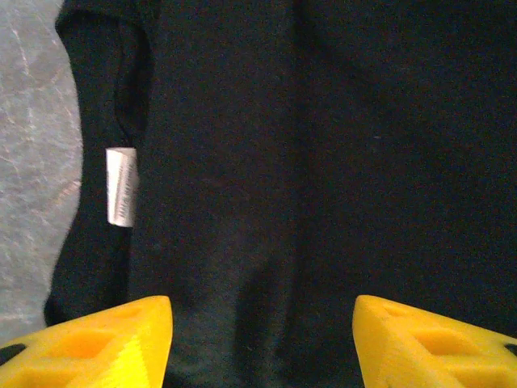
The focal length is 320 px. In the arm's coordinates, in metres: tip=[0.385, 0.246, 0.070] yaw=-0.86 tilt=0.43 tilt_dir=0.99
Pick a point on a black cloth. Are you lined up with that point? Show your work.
Black cloth: at (324, 145)
Spot straight below the gripper: (271, 281)
Offset right in the image ≈ 0.019 m
Offset up in the image ≈ 0.053 m
Image right, in the arm's axes = (cos(yaw), sin(yaw)) = (cos(-0.86), sin(-0.86)) = (0.652, -0.758)
Image up, in the arm's axes = (-sin(yaw), cos(yaw)) = (0.758, 0.652)
Move = offset right × image right + offset up × image up = 0.019 × (0.652, -0.758) + 0.053 × (0.758, 0.652) = (0.053, 0.020) m
New position = tip + move = (0.385, 0.246) + (0.053, 0.020) = (0.438, 0.266) m
Distance to move = √(0.053² + 0.020²) = 0.057 m
Lined up (within 0.02 m)? 0.057 ≥ 0.02, so no
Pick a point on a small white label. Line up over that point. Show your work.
Small white label: at (121, 159)
Spot straight below the gripper: (271, 281)
Offset right in the image ≈ -0.064 m
Offset up in the image ≈ 0.047 m
Image right, in the arm's axes = (cos(yaw), sin(yaw)) = (cos(-0.86), sin(-0.86)) = (0.652, -0.758)
Image up, in the arm's axes = (-sin(yaw), cos(yaw)) = (0.758, 0.652)
Move = offset right × image right + offset up × image up = -0.064 × (0.652, -0.758) + 0.047 × (0.758, 0.652) = (-0.006, 0.079) m
New position = tip + move = (0.385, 0.246) + (-0.006, 0.079) = (0.379, 0.325) m
Distance to move = √((-0.006)² + 0.079²) = 0.079 m
Already lined up (within 0.02 m)? 0.079 ≥ 0.02, so no
